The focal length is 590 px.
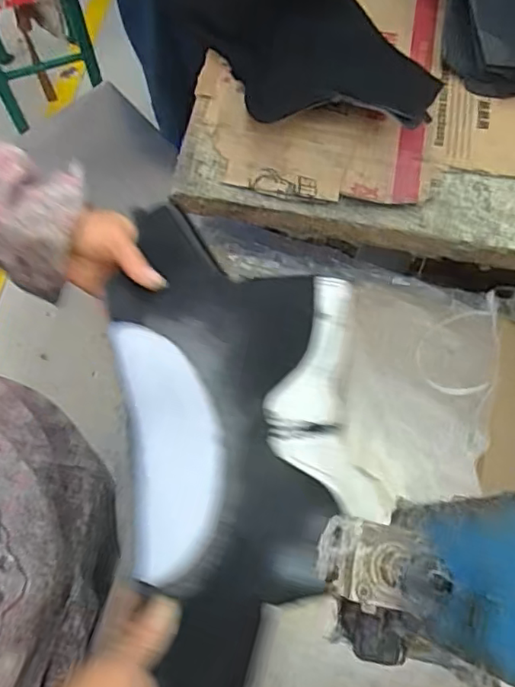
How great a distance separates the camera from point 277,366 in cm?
48.2

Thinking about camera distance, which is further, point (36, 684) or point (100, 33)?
point (100, 33)

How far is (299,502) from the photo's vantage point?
43.8 centimetres

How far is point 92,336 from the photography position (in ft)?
4.505

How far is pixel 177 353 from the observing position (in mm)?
457

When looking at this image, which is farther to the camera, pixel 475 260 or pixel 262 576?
pixel 475 260

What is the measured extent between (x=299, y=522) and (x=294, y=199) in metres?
0.366

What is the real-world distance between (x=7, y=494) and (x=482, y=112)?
65.2 cm

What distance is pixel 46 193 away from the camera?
44.6 cm

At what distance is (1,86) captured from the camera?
4.168ft

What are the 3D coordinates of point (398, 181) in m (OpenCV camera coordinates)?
(0.160, -0.184, 0.663)

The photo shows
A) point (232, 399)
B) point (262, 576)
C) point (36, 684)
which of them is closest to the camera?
point (262, 576)

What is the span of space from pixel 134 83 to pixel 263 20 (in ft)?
3.152

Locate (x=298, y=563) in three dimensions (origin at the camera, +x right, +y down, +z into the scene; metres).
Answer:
(0.028, 0.151, 0.419)

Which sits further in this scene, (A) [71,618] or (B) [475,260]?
(B) [475,260]

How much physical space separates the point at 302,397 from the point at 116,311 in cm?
16.2

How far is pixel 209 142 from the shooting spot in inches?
26.93

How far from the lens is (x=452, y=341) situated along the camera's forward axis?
69.1 centimetres

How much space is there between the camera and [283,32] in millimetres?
691

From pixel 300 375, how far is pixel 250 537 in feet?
0.426

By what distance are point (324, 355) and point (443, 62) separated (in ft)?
1.464

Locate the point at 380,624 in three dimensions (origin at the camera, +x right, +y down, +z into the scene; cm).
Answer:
(6.0, 13.7, 29.9)

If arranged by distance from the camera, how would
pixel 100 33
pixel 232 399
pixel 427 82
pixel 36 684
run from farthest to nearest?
pixel 100 33 > pixel 427 82 > pixel 36 684 > pixel 232 399
